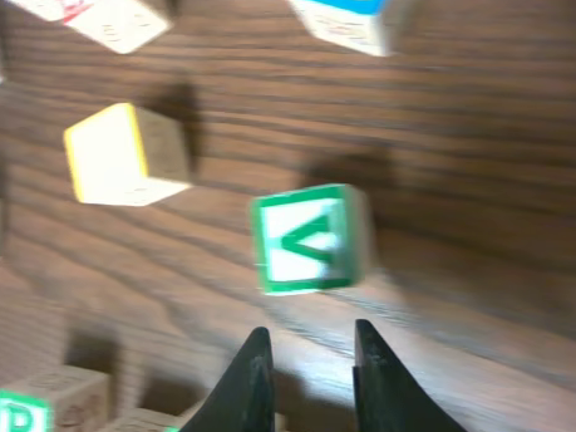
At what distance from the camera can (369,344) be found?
0.263ft

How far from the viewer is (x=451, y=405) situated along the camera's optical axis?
0.130 meters

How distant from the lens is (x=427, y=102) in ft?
0.447

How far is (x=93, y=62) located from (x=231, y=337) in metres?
0.141

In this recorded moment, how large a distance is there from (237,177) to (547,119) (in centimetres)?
10.9

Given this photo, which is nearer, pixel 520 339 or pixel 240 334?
pixel 520 339

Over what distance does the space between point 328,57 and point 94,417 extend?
174mm

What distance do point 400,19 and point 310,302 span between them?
10.3cm

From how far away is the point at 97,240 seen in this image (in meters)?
0.186

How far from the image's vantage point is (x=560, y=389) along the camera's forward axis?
0.392 feet

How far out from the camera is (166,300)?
0.563 ft

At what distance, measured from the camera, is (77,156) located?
5.98 inches

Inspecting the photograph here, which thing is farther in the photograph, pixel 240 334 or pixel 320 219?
pixel 240 334

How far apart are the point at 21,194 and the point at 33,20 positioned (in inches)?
3.47

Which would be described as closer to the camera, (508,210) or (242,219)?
(508,210)

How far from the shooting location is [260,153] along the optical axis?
158 mm

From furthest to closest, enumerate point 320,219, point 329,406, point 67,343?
point 67,343 → point 329,406 → point 320,219

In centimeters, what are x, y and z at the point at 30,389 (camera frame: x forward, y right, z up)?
(16.2, -10.1, -6.8)

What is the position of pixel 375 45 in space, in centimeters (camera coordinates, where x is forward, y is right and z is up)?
(13.4, 2.9, 5.7)

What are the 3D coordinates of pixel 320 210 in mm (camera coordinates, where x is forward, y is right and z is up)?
(117, 10, 2)

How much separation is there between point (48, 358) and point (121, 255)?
65mm

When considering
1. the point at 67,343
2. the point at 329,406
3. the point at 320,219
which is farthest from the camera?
the point at 67,343

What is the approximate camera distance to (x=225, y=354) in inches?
6.32
